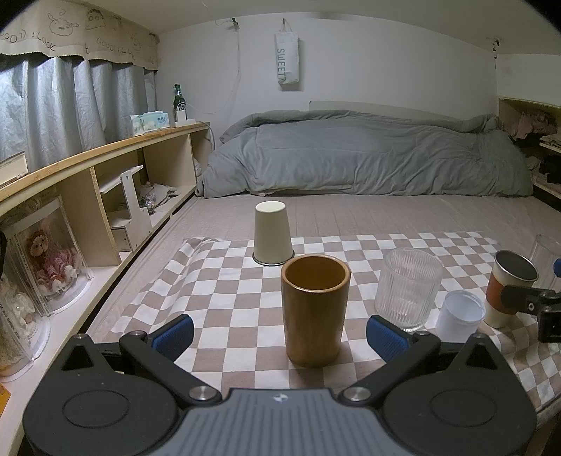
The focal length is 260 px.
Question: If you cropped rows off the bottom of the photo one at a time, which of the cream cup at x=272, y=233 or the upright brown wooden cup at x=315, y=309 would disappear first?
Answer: the upright brown wooden cup

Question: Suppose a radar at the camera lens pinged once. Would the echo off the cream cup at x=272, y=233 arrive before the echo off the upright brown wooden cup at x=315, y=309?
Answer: no

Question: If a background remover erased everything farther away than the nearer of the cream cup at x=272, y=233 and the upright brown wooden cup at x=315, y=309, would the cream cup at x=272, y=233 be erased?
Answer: yes

